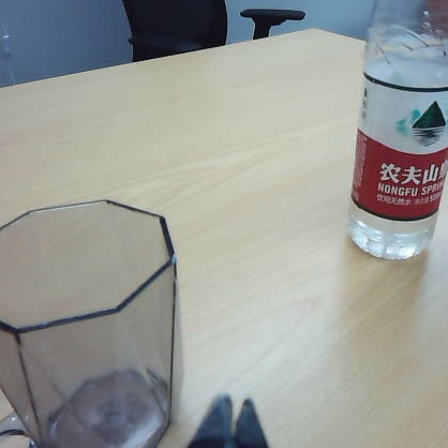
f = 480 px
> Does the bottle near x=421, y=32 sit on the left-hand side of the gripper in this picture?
no
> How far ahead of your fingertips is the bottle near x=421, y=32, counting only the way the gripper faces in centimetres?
Close to 21.9 cm.
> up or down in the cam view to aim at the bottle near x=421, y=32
Shift up, then it points at the bottle near x=421, y=32.
